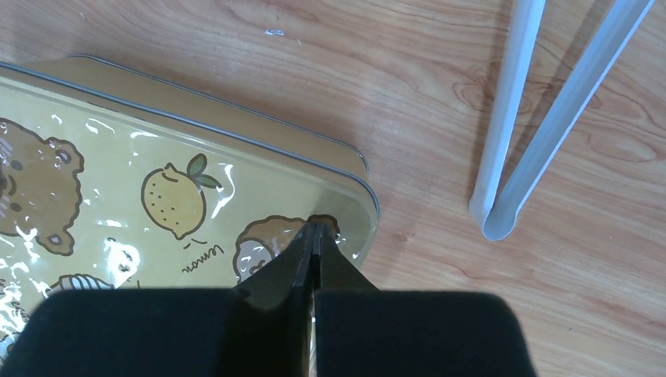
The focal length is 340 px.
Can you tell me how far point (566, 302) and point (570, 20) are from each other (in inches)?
7.54

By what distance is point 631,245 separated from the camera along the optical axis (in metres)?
0.222

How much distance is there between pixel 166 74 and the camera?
0.180 m

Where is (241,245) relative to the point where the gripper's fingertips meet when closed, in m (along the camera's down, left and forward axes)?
(0.007, 0.034, 0.003)

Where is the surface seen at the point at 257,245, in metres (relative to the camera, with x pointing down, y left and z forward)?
(0.026, 0.032, 0.152)

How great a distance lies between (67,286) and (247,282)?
0.463 ft

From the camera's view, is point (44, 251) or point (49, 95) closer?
point (49, 95)

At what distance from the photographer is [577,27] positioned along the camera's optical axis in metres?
0.168

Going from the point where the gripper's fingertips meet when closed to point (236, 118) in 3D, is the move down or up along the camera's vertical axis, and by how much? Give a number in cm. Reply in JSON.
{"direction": "up", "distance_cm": 5.2}

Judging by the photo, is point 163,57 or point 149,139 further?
point 163,57

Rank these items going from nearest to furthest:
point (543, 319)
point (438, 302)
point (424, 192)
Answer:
point (438, 302) → point (424, 192) → point (543, 319)

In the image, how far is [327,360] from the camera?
0.030 meters

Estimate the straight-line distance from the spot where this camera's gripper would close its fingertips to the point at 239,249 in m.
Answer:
0.036

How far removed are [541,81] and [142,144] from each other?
7.77 inches

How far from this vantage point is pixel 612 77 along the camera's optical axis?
0.583 feet

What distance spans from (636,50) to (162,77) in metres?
0.247

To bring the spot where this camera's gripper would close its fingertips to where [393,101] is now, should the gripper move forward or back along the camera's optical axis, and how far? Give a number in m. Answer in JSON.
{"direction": "forward", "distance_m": 0.036}

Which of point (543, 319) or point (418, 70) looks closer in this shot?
point (418, 70)

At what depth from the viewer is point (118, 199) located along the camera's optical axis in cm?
14.5

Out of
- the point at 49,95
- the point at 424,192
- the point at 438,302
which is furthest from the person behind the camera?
the point at 424,192

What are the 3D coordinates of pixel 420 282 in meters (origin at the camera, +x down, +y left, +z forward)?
(0.067, -0.064, 0.237)

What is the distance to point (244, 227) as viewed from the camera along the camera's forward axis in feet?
0.486

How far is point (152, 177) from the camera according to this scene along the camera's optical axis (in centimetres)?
14.0

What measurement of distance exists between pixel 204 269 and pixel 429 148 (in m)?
0.137

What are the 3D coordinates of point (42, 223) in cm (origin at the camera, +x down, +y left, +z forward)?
(1.7, 13.0, 15.2)

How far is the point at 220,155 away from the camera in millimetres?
135

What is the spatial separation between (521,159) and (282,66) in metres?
0.145
